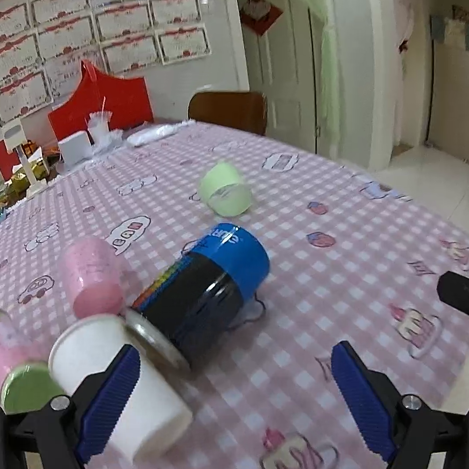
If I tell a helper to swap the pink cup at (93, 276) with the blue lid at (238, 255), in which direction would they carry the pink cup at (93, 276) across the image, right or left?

Right.

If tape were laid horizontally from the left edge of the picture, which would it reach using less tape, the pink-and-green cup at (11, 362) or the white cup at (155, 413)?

The pink-and-green cup.

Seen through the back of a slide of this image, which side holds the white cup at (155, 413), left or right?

Right.

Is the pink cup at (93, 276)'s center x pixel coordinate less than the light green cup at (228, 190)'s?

Yes.

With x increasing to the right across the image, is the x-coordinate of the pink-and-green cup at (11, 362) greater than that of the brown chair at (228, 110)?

No.

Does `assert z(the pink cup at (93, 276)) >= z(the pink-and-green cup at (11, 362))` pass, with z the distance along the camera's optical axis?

Yes.

